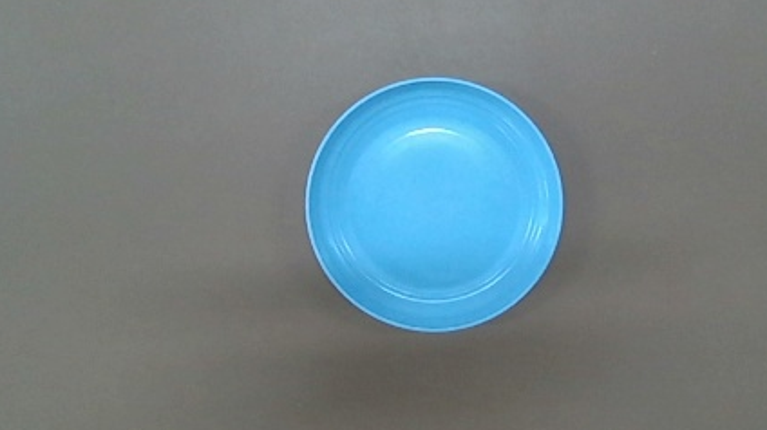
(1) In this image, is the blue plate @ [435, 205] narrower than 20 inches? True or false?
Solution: True.
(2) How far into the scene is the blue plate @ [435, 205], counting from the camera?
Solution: About 21.9 inches.
